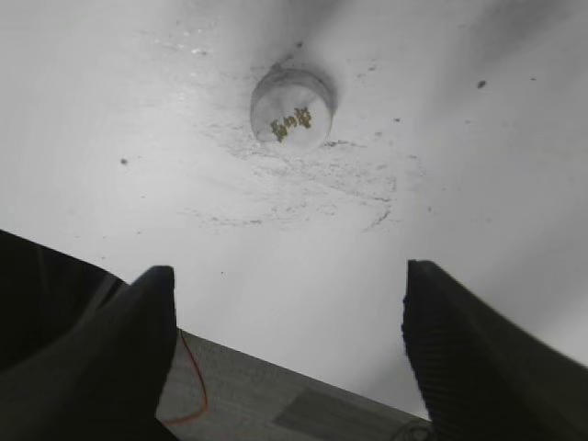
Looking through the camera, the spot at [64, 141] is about 184 millimeters away.
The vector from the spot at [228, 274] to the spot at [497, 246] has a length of 130 millimeters.
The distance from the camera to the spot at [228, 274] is 228 millimeters.
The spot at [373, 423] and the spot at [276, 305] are 1152 millimeters apart.
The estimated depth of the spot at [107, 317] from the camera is 89 millimeters.
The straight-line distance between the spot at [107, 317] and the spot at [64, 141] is 120 millimeters.
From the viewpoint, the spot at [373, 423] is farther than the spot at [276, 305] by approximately 993 millimeters.
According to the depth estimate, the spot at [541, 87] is 162 millimeters from the camera.
